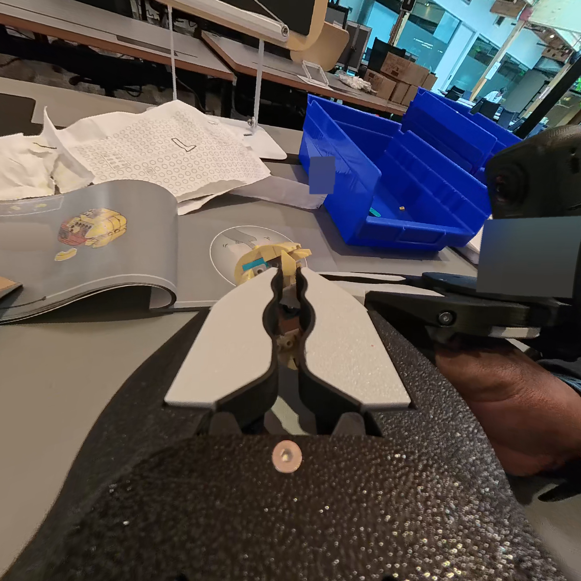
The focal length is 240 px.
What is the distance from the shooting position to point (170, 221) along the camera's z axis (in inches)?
8.91

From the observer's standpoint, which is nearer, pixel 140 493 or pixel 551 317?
pixel 140 493

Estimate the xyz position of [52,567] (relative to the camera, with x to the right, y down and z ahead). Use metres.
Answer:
(-0.036, 0.042, 0.037)

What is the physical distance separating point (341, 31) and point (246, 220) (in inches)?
75.19

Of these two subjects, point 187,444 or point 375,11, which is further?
point 375,11

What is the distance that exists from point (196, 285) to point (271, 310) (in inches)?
5.58

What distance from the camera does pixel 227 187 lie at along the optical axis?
31.5 cm

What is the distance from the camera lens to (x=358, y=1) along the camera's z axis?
4.95 meters

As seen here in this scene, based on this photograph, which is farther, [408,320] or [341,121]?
[341,121]

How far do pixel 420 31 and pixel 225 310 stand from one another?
7.58m

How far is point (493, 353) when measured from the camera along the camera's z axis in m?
0.13

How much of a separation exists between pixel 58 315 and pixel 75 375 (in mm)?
50

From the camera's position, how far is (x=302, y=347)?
0.08 metres

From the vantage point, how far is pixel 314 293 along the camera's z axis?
104 mm

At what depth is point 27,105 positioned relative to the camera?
33.4 centimetres

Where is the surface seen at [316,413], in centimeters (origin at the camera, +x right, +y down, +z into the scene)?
(0.8, 3.7, 7.4)

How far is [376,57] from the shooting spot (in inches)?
87.52

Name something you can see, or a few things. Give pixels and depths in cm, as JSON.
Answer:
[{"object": "open booklet", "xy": [94, 239], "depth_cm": 18.7}]
